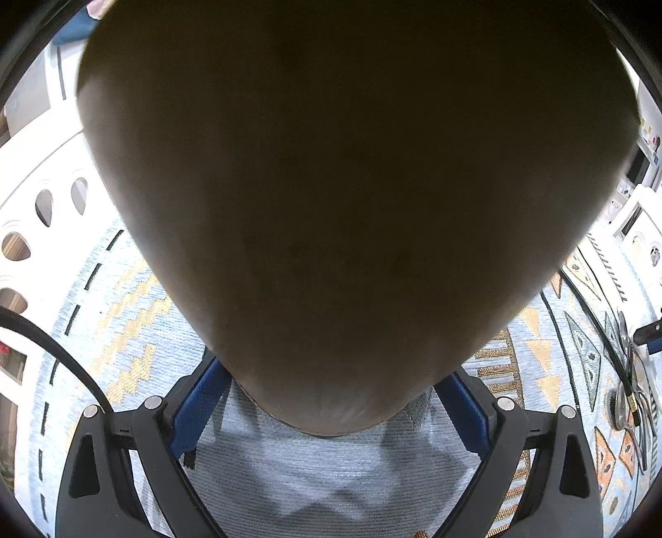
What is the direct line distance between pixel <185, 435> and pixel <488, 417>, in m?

Somewhere around 0.098 m.

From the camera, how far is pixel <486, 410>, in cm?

Somewhere near 6.3 cm.

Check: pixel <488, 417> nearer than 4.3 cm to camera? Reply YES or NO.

NO.

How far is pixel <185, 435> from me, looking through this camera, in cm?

That's 6.3 cm.

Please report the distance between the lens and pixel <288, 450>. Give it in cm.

8.8 cm from the camera.

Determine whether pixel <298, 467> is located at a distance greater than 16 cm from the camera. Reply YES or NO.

NO.

